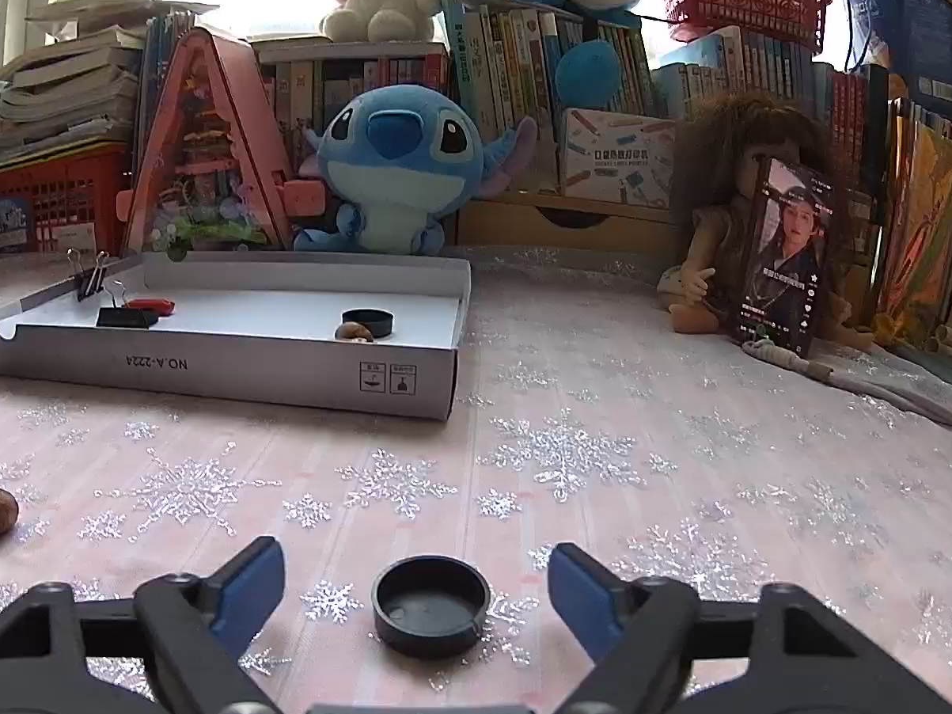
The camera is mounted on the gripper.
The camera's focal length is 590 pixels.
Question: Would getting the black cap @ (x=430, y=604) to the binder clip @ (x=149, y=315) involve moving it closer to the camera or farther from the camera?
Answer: Farther.

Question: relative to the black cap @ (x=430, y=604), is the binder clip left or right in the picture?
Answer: Left.

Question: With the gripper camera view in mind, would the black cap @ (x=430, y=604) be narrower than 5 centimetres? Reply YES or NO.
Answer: YES.

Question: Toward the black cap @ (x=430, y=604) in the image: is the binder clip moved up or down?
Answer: Down.

